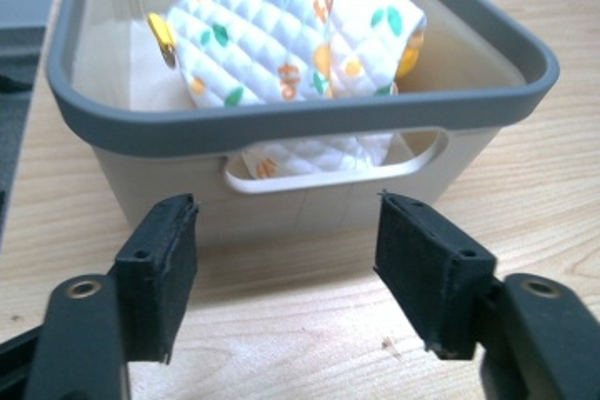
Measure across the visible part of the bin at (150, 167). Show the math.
Actual size ~ 16.1 cm
Opposite edges: (65, 122), (515, 122)
Apparent size = 515 - 65 = 450 px
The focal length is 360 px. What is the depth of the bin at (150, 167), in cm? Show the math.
Depth = focal length * actual size / apparent size = 360 * 16.1 / 450 = 12.9 cm
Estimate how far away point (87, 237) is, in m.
0.18
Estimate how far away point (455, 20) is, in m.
0.19
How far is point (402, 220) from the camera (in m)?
0.09
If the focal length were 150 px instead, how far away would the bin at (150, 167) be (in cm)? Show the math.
Depth = focal length * actual size / apparent size = 150 * 16.1 / 450 = 5.4 cm
